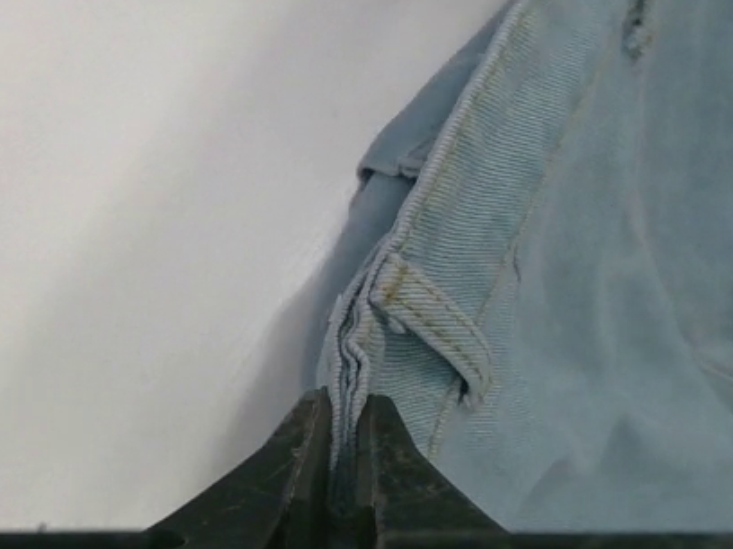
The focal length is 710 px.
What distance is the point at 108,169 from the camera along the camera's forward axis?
37.7cm

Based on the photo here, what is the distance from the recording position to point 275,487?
0.090 m

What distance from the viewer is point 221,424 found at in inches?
13.51

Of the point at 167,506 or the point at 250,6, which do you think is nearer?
the point at 167,506

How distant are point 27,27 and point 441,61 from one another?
0.781 ft

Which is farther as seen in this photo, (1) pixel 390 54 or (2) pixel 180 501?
(1) pixel 390 54

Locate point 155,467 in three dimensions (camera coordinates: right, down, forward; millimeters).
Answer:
(-101, 92, 330)

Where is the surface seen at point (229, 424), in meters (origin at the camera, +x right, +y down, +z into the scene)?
(-0.068, 0.074, 0.344)

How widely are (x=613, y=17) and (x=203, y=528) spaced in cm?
30.0

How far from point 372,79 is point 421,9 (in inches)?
2.58

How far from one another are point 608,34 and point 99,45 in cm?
27.0

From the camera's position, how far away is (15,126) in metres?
0.375

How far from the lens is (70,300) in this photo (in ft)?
1.145

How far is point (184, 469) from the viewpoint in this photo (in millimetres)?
332

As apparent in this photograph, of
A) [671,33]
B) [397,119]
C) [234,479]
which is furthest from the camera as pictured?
[397,119]

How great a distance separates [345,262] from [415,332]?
0.230 m

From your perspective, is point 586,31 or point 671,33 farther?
point 671,33

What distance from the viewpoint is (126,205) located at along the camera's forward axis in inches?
14.66

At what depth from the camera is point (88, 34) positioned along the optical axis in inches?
15.87

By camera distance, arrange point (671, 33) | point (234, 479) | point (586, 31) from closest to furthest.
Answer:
point (234, 479)
point (586, 31)
point (671, 33)

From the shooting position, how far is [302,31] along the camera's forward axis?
0.434m

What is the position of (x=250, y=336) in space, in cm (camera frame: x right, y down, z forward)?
(-6.0, 3.2, 36.2)

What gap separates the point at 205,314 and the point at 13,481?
0.386 feet
